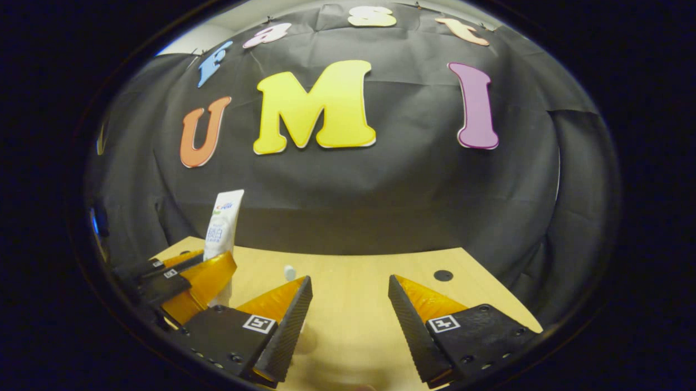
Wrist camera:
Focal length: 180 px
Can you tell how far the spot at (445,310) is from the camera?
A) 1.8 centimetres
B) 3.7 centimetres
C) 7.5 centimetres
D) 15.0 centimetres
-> C)
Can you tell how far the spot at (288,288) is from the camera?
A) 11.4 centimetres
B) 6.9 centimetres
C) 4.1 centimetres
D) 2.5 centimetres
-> A)
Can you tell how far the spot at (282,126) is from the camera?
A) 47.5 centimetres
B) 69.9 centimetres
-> A)
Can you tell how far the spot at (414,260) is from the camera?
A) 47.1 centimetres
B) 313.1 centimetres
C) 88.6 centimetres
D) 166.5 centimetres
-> A)
